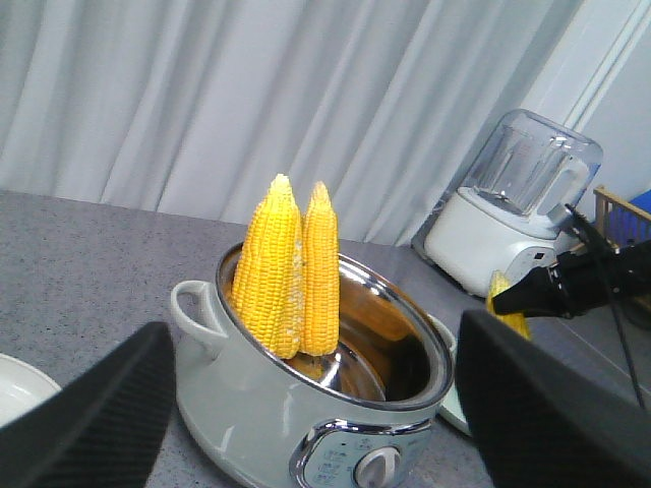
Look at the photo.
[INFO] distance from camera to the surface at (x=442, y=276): 1.05 meters.
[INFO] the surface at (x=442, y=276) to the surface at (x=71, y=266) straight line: 0.72 meters.
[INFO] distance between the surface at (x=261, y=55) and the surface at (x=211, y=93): 0.09 meters.
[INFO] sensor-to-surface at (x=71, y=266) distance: 0.58 meters.
